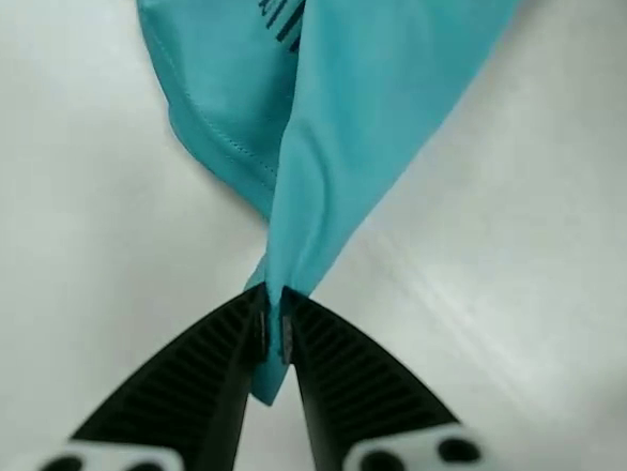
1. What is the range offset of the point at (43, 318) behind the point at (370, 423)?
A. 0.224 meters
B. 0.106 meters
A
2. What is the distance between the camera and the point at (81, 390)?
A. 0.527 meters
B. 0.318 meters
B
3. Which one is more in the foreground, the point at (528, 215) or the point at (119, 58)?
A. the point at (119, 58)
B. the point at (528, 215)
B
